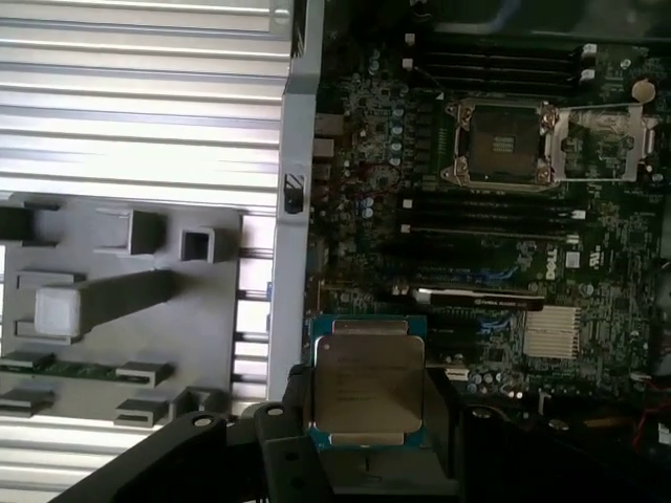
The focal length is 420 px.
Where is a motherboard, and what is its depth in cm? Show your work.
Location: (490, 173)
Endpoints: (478, 394), (501, 37)
Span in the image = sqrt((501 - 478)**2 + (394 - 37)**2) = 358 px
Real span ~ 30.6 cm
Distance = focal length * real span / span in the image = 420 * 30.6 / 358 = 35.9 cm
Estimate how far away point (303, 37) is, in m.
0.221
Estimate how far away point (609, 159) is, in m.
0.353
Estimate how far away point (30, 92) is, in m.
0.383
